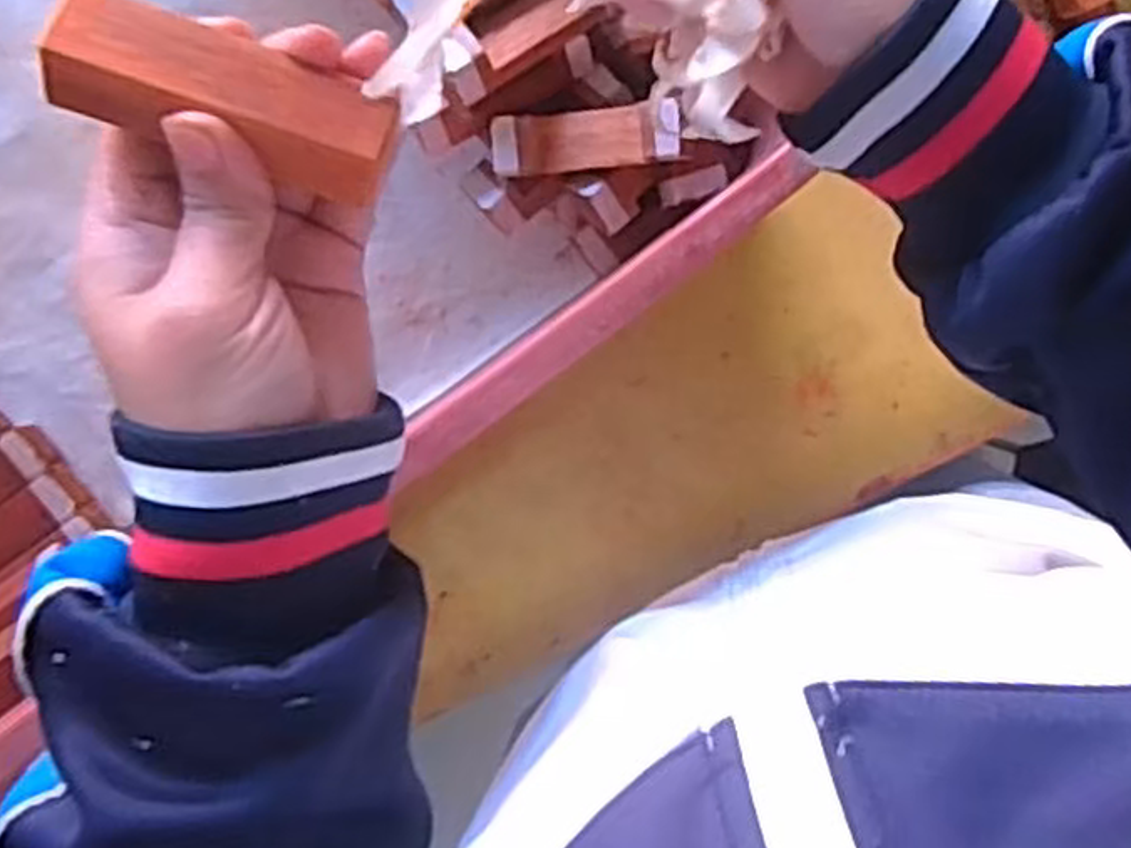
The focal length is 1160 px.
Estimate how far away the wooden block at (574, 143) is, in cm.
45.9
